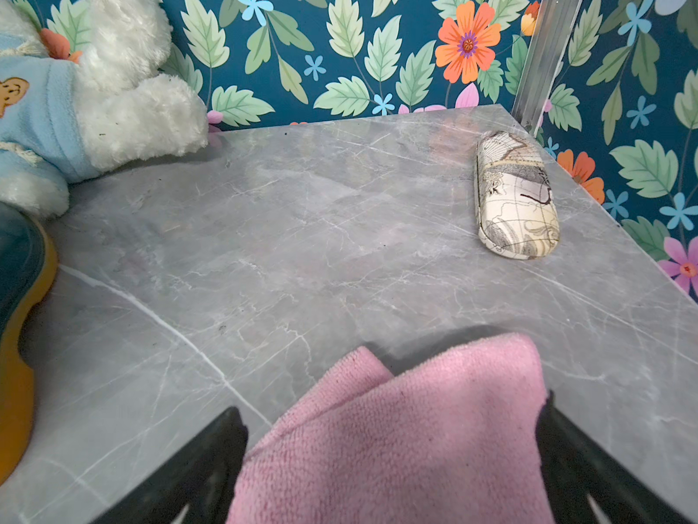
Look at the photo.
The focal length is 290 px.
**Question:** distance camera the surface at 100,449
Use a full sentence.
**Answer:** The scene depth at the surface at 100,449 is 17.6 centimeters.

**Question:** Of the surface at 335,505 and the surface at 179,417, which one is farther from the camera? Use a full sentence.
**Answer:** Given the surface at 179,417 and the surface at 335,505, the farther one from the lens is the surface at 179,417.

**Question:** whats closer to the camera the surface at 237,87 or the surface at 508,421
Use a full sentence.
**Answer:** Weighing the surface at 237,87 against the surface at 508,421 for camera distance, the nearer is the surface at 508,421.

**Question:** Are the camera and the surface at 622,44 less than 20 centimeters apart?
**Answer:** nope

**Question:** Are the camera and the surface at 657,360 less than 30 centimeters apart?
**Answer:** yep

